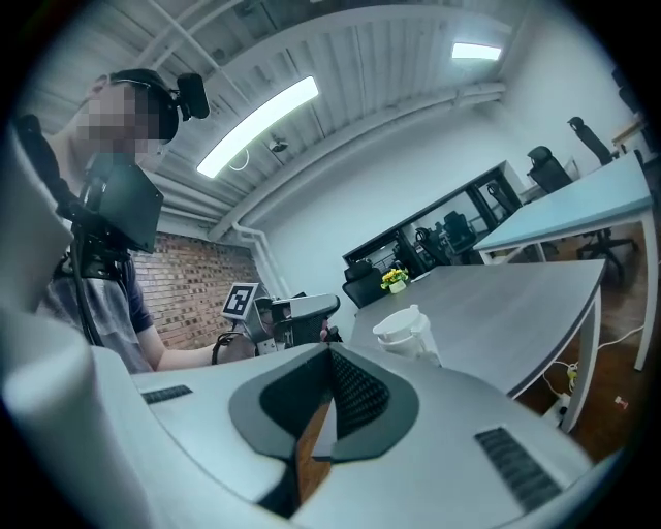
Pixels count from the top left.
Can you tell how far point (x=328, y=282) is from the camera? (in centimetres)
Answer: 222.7 centimetres, roughly.
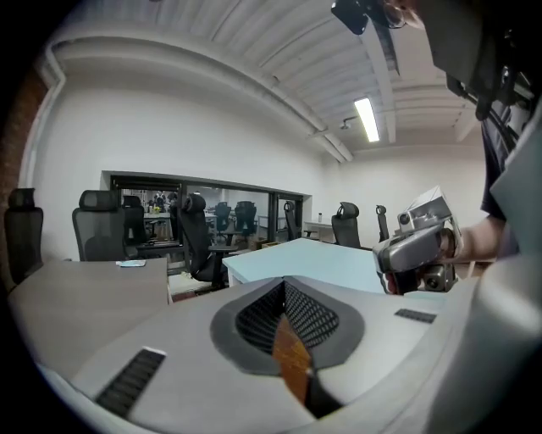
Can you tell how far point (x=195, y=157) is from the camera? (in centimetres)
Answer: 129.0 centimetres, roughly.
